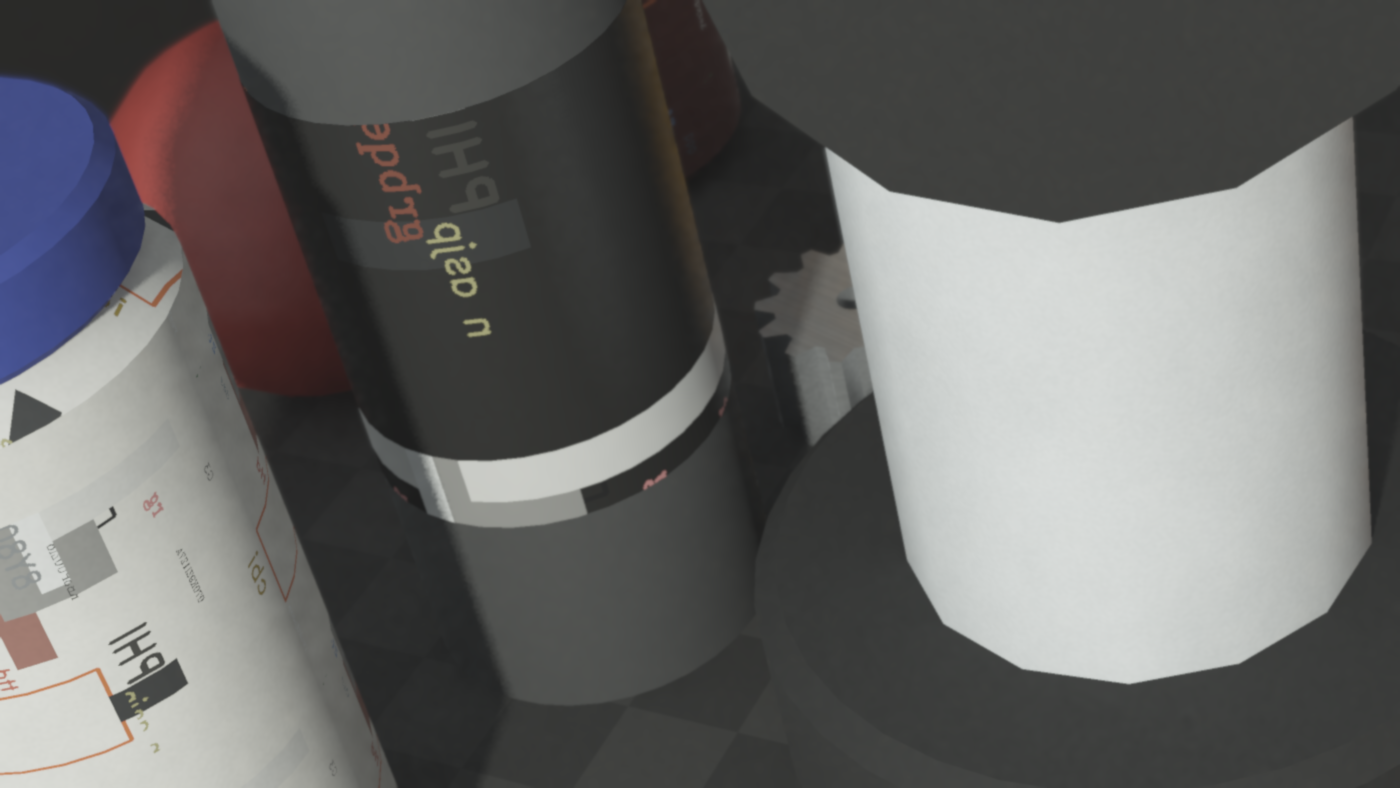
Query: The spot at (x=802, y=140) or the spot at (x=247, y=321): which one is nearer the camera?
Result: Pretty sure it's the spot at (x=247, y=321).
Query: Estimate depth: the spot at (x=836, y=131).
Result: Depth: 268 millimeters.
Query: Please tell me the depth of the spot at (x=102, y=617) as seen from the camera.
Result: Roughly 306 millimeters.
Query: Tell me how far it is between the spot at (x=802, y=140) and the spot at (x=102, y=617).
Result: roughly 260 millimeters
